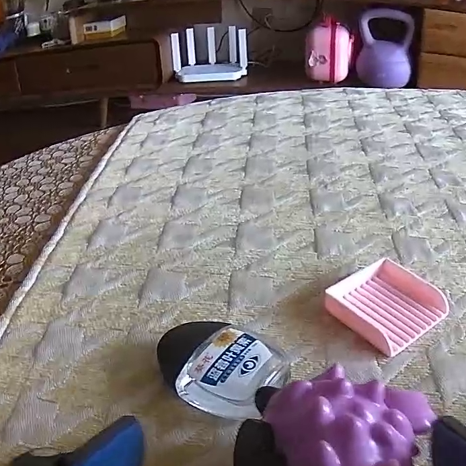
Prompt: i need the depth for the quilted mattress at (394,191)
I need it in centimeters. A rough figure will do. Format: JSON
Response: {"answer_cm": 32}

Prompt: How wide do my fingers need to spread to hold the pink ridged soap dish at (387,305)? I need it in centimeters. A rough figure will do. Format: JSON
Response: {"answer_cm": 4}

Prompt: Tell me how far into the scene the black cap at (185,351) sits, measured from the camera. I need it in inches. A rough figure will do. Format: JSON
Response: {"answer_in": 8}

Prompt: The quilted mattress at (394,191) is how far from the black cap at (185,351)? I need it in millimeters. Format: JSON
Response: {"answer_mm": 191}

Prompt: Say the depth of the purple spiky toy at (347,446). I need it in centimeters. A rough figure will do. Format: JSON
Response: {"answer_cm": 13}

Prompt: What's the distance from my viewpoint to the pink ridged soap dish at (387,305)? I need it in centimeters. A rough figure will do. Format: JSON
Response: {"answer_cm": 23}

